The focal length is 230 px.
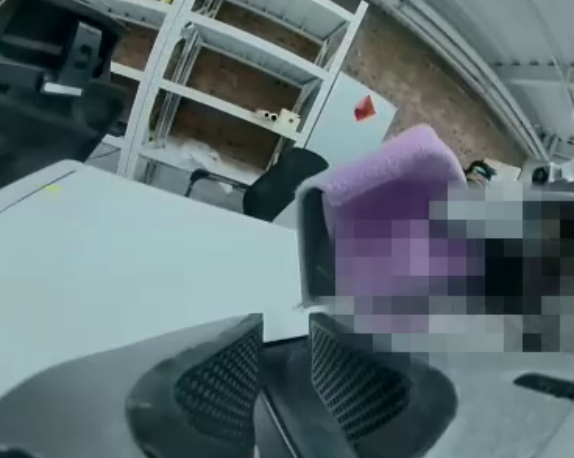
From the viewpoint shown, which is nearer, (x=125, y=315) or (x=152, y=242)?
(x=125, y=315)

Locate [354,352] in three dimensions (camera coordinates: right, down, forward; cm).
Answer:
(2.3, 4.4, 7.7)

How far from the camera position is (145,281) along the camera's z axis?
0.927 feet

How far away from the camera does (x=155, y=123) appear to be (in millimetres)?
1763

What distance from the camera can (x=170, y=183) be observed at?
6.535ft

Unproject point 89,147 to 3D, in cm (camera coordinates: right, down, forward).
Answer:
(-58.4, -22.5, 55.0)

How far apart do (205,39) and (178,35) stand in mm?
526

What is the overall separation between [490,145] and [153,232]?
4.02m

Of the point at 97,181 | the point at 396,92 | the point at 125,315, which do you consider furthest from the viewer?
the point at 396,92

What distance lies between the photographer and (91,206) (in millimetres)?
338

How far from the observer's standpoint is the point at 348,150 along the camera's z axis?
1.61 metres

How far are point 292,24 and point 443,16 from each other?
1.76 meters

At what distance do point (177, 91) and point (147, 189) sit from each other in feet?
3.54

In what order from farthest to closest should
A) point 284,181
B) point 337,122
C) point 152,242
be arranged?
point 337,122, point 284,181, point 152,242

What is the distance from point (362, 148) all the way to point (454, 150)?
1.84m

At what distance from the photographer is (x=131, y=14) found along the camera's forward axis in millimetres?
1217

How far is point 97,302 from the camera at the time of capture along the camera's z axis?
21.9cm

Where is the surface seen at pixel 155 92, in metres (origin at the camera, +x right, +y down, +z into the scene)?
(-0.788, -0.789, 1.147)

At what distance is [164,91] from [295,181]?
1.57m

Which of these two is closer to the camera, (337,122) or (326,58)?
(337,122)

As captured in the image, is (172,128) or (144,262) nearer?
(144,262)

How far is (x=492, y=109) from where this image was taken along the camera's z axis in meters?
2.36

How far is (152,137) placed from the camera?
5.771 ft
